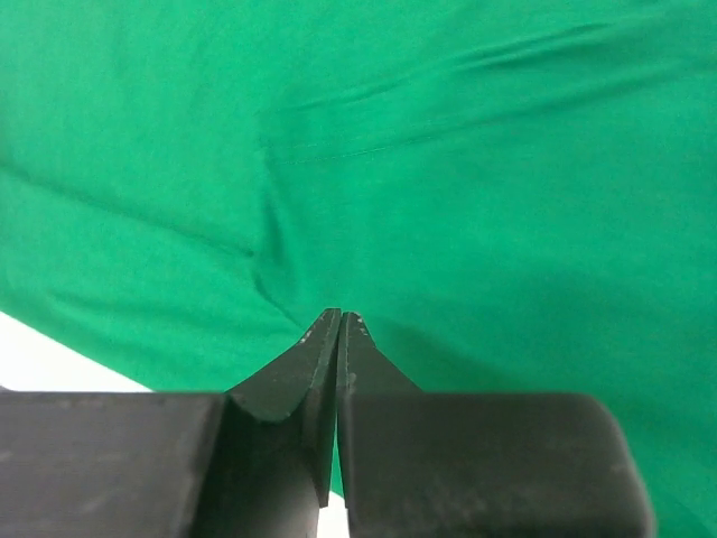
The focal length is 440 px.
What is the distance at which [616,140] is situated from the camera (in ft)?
0.47

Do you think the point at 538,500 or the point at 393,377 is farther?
the point at 393,377

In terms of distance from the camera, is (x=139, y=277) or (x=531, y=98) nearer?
(x=531, y=98)

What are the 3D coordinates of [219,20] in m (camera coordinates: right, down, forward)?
(-0.065, -0.119, 0.203)

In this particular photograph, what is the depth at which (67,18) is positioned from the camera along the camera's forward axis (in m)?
0.24

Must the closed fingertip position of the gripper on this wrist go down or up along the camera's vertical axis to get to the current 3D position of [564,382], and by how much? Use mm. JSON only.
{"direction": "down", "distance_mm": 24}

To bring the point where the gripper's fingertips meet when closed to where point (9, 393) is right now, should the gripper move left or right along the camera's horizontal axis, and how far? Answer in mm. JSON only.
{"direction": "left", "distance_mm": 22}

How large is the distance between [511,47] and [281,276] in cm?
13.4

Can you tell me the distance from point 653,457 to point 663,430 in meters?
0.01

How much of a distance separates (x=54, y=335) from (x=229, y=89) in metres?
0.22

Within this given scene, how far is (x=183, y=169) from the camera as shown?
22.7 centimetres

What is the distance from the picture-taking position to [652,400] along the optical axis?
0.15 metres

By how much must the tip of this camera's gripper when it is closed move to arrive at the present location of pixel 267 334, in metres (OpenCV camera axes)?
(-0.039, 0.013, 0.070)

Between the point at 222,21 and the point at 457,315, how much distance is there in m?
0.17

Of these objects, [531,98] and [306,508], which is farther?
[531,98]

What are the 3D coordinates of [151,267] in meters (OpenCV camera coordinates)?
(-0.117, -0.005, 0.248)

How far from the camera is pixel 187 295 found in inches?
9.41

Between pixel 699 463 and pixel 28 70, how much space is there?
391mm

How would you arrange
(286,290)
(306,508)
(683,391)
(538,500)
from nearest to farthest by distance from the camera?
(538,500) → (306,508) → (683,391) → (286,290)

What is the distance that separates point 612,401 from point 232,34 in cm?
22.2

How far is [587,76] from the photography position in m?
0.14

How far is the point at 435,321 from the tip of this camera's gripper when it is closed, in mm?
49

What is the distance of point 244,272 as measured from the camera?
0.721 ft

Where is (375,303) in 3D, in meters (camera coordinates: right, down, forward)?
(0.007, 0.012, 0.191)

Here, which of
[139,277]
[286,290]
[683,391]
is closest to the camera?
[683,391]

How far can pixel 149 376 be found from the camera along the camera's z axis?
26.4 cm

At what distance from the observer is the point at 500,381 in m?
0.17
